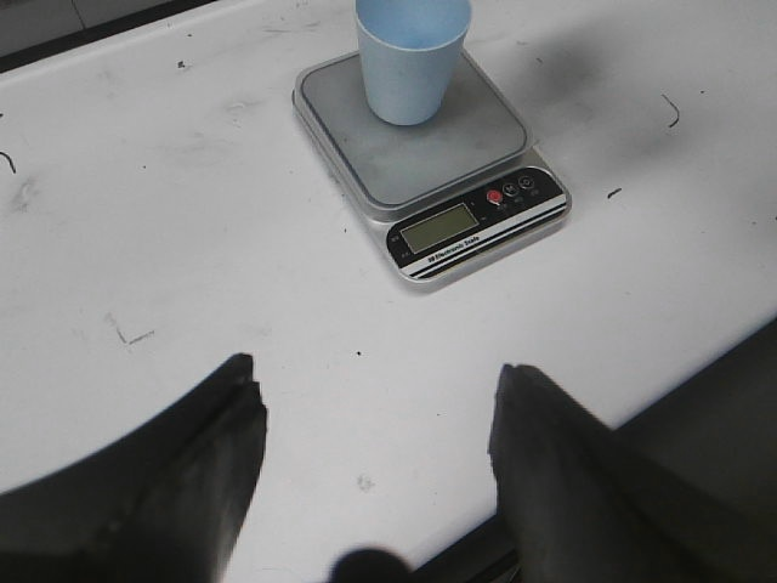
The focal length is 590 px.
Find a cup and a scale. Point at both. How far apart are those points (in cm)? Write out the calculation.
Cup: pixel (414, 75), depth ≈ 38.5 cm
Scale: pixel (452, 191), depth ≈ 42.8 cm
Offset across the image ≈ 7.5 cm
Depth offset = 42.8 − 38.5 = 4.3 cm
Total distance = √(offset across the image² + depth offset²) = √(7.5² + 4.3²) = 8.6 cm
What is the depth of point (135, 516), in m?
0.069
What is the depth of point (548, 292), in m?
0.424
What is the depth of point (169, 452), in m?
0.080
